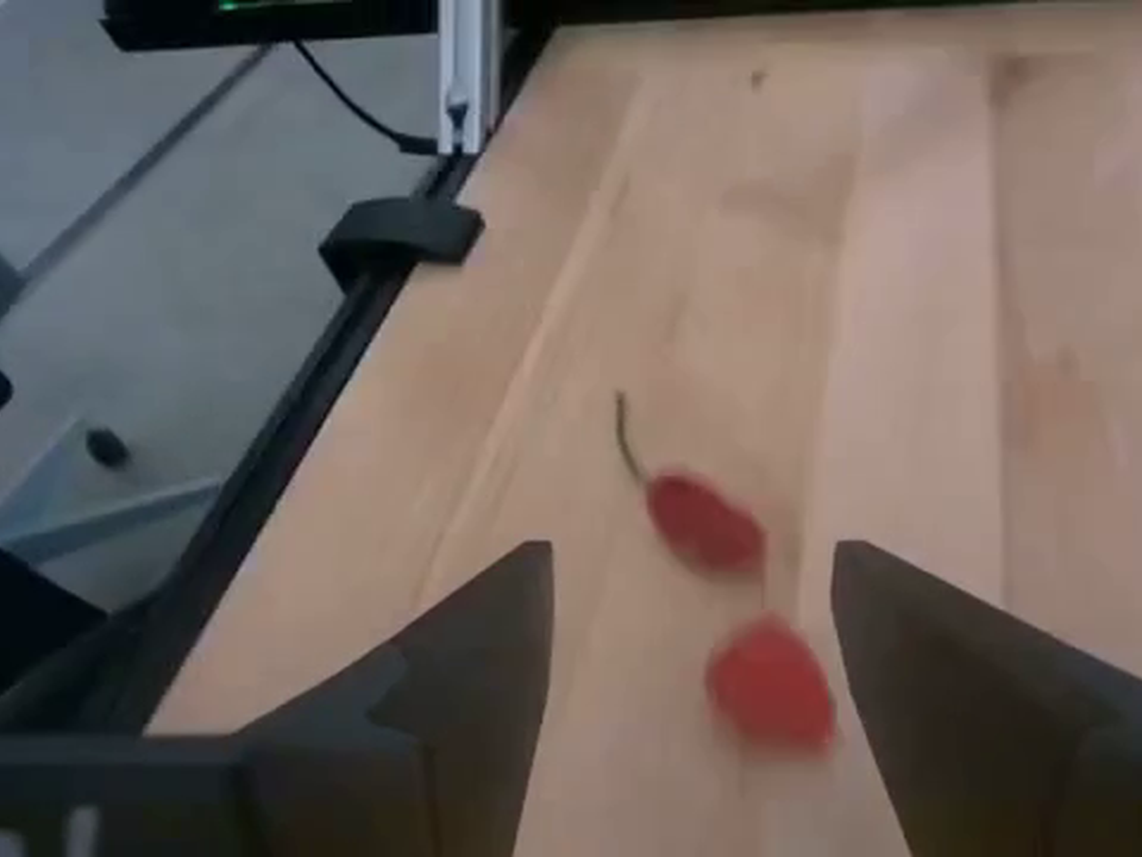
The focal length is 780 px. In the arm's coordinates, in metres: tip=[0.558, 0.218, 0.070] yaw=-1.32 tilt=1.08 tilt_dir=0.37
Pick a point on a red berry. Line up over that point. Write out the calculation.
Red berry: pixel (769, 682)
Spot straight below the gripper: (749, 733)
Offset right in the image: about 0.005 m
Offset up in the image: about 0.008 m
Image right, in the arm's axes = (cos(yaw), sin(yaw)) = (cos(-1.32), sin(-1.32)) = (0.248, -0.969)
Image up, in the arm's axes = (-sin(yaw), cos(yaw)) = (0.969, 0.248)
Move = offset right * image right + offset up * image up = 0.005 * (0.248, -0.969) + 0.008 * (0.969, 0.248) = (0.009, -0.003) m
Target = tip + move = (0.558, 0.218) + (0.009, -0.003) = (0.567, 0.215) m
Length of the move = sqrt(0.009^2 + (-0.003)^2) = 0.009 m
Already lined up (within 0.02 m)? 0.009 < 0.02, so yes
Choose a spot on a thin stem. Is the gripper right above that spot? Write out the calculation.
Thin stem: pixel (622, 434)
Spot straight below the gripper: (749, 733)
Offset right in the image: about -0.029 m
Offset up in the image: about 0.085 m
Image right, in the arm's axes = (cos(yaw), sin(yaw)) = (cos(-1.32), sin(-1.32)) = (0.248, -0.969)
Image up, in the arm's axes = (-sin(yaw), cos(yaw)) = (0.969, 0.248)
Move = offset right * image right + offset up * image up = -0.029 * (0.248, -0.969) + 0.085 * (0.969, 0.248) = (0.075, 0.049) m
Target = tip + move = (0.558, 0.218) + (0.075, 0.049) = (0.633, 0.267) m
Length of the move = sqrt(0.075^2 + 0.049^2) = 0.090 m
Lined up (within 0.02 m)? 0.090 >= 0.02, so no
